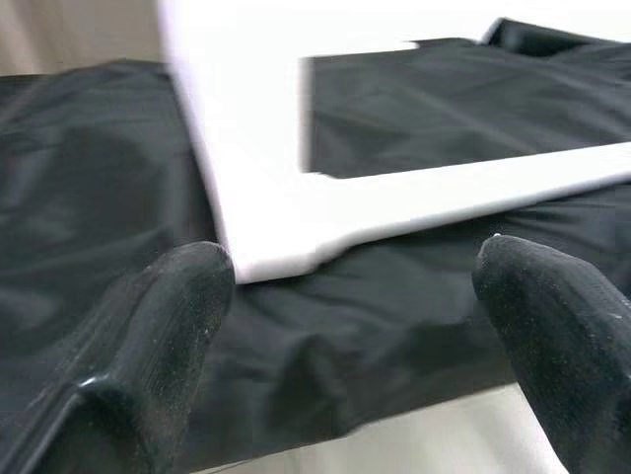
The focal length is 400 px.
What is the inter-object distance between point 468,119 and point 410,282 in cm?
23.5

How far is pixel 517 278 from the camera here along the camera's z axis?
0.267 feet

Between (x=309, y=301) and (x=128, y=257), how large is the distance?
0.296ft

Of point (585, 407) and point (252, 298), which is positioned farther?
point (252, 298)

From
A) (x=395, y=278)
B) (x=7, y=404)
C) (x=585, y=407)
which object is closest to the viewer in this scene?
(x=585, y=407)

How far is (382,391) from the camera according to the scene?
0.640 ft

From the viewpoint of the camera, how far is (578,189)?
25.0cm

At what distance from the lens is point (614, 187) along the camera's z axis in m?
0.26

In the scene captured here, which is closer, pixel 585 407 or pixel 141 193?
pixel 585 407

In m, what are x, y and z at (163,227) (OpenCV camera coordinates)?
(-0.081, -0.005, 0.209)

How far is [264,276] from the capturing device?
0.605 ft

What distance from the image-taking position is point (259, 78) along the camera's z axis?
0.518 feet

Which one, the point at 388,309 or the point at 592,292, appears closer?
the point at 592,292

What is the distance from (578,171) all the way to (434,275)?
14.6cm

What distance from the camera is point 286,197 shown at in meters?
0.18

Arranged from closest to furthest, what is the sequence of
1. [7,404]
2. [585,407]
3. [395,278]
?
1. [585,407]
2. [7,404]
3. [395,278]

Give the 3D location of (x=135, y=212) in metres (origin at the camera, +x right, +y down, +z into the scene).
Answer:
(-0.102, -0.013, 0.222)

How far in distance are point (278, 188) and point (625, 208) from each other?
0.710 ft

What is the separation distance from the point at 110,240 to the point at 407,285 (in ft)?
0.49

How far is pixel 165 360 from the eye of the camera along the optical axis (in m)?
0.07

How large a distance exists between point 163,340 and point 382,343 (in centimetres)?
13.4

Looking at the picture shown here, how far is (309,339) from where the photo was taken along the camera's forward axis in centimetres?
17.0

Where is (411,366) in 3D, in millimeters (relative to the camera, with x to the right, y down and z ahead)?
(46, 64, 195)
